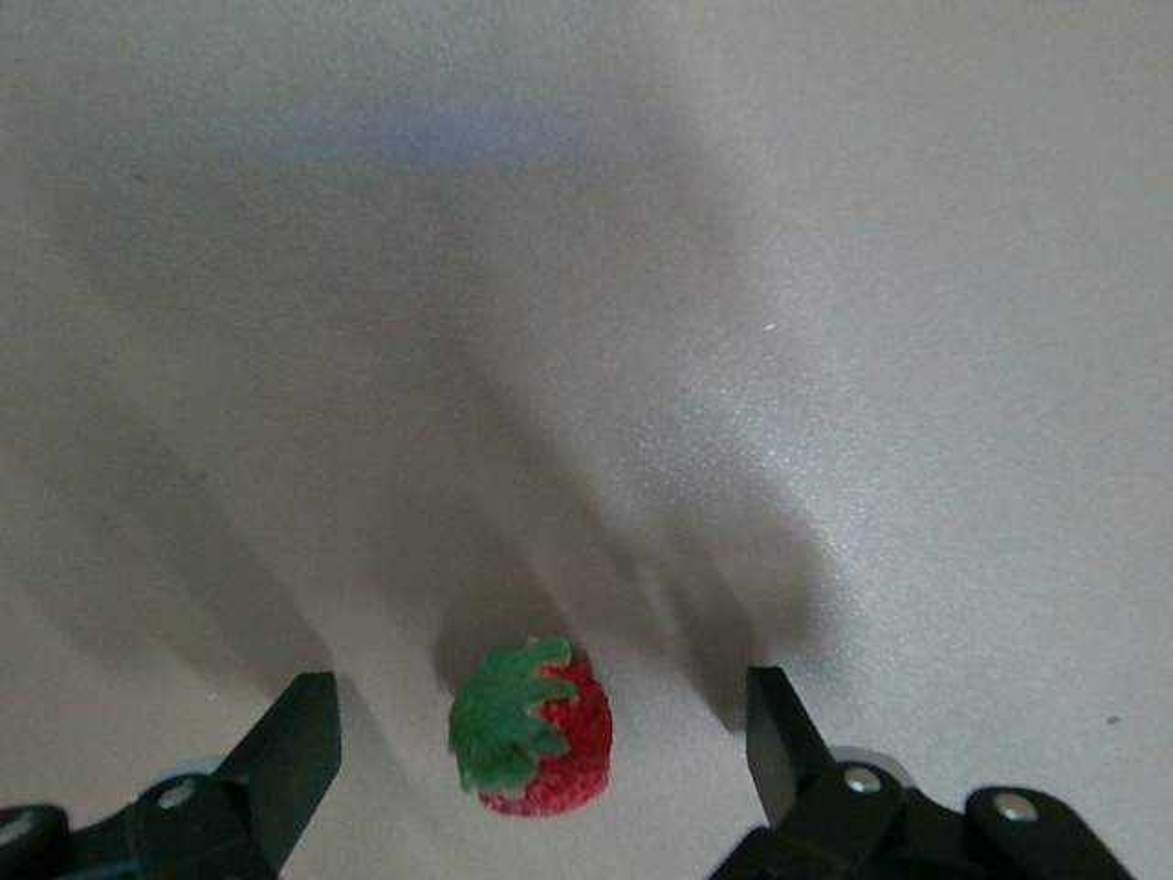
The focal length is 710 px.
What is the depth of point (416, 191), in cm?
12.7
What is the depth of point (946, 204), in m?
0.127
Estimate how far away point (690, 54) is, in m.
0.123
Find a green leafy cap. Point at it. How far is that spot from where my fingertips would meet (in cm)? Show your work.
Where the fingertips would meet: at (544, 701), depth ≈ 16.4 cm
Green leafy cap: at (534, 730), depth ≈ 12.4 cm
Ahead = object depth - fingertip depth = 12.4 - 16.4 = -4.0 cm
Right of the fingertips ≈ 0.1 cm
Down from the fingertips ≈ -0.9 cm
Straight-line distance = √(ahead² + right² + down²) = √((-4.0)² + 0.1² + (-0.9)²) = 4.1 cm
